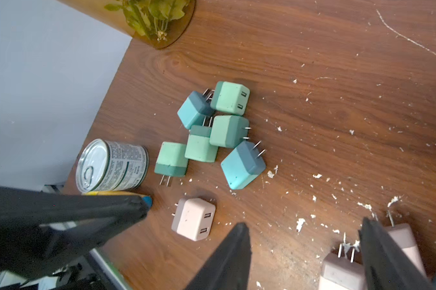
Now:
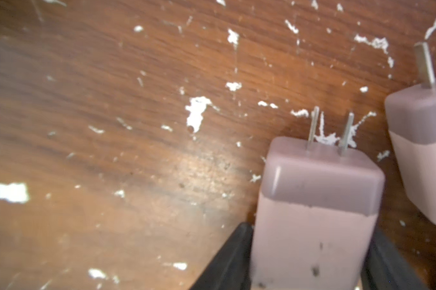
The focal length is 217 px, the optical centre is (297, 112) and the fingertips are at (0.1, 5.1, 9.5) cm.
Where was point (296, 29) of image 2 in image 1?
[335, 197]
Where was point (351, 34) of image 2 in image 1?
[356, 201]
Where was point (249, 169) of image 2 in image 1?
[315, 251]
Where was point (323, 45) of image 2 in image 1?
[345, 205]
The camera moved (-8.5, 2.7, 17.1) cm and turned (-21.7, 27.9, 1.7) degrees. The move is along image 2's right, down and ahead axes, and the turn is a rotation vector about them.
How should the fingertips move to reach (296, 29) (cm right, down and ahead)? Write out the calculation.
Match in image 1: (335, 197)
Lens distortion: small, but non-square pixels can throw off triangulation
Depth: about 9.6 cm
Right of the camera: about -0.1 cm
Down from the camera: about -3.4 cm
Offset = (right, down, depth) - fingertips = (-0.1, -3.4, 9.6) - (0.1, 5.1, 9.5) = (-0.2, -8.5, 0.1) cm
Is that point where the fingertips would close? no
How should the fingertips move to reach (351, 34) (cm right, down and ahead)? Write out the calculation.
Match in image 1: (356, 201)
Lens distortion: small
Corrected for the turn = (356, 201) rotated by (21.7, -27.9, -1.7) degrees = (248, 112)
Disparity in x = 248 - 351 = -103 px
Pixels from centre = 248 - 297 = -49 px
Depth = (focal length * move right - pixels from centre * move ahead) / disparity = (217 * (-8.5) - (-49) * 17.1) / (-103) = (-1844.5 - (-837.9)) / (-103) = -1006.6 / (-103) = 9.8 cm
Right of the camera: about 2.4 cm
Down from the camera: about -3.3 cm
Offset = (right, down, depth) - fingertips = (2.4, -3.3, 9.8) - (0.1, 5.1, 9.5) = (2.3, -8.4, 0.3) cm
Is that point where the fingertips would close? no
